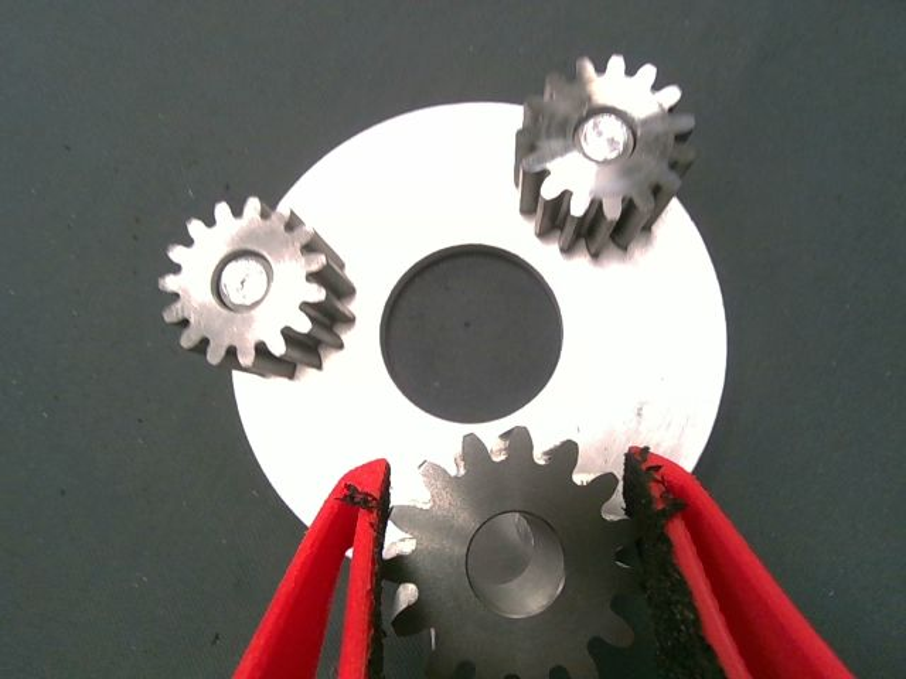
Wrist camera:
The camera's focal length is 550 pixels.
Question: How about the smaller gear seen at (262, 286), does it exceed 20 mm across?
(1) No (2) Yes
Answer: 2

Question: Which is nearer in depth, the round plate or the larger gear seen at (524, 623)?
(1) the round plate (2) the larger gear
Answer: 2

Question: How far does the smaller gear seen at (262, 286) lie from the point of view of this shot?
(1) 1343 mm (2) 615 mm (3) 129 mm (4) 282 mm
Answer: 3

